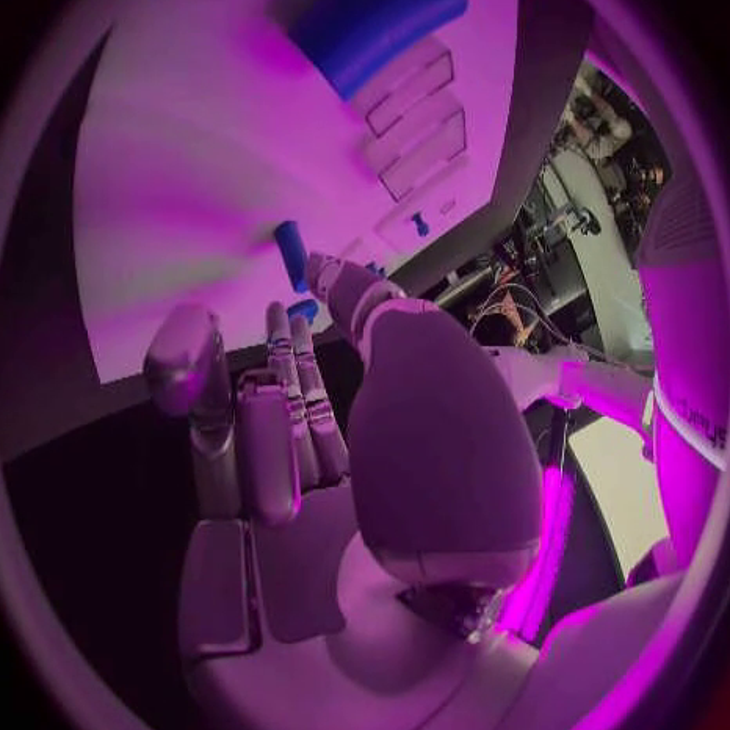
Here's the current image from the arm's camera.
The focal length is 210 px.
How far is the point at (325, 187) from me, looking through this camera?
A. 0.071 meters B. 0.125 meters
B. 0.125 meters

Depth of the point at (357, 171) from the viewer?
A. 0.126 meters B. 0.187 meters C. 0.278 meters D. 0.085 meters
A. 0.126 meters

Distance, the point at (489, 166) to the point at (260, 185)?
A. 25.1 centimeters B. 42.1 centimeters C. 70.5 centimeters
A. 25.1 centimeters

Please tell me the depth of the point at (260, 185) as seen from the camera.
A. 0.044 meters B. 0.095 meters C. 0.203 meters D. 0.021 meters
B. 0.095 meters

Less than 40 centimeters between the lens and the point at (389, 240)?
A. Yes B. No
A. Yes

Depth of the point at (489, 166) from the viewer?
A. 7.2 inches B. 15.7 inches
A. 7.2 inches

